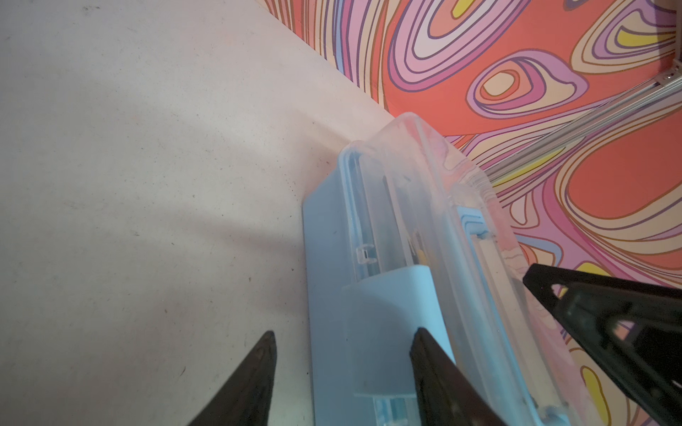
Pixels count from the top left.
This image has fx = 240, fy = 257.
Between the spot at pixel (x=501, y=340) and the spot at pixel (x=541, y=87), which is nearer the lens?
The spot at pixel (x=501, y=340).
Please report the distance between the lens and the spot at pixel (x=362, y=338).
12.2 centimetres.
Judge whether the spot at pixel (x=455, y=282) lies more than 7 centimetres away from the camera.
Yes.
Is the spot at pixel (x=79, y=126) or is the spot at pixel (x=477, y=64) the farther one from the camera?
The spot at pixel (x=477, y=64).
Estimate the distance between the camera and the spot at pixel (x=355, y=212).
16.4 centimetres.
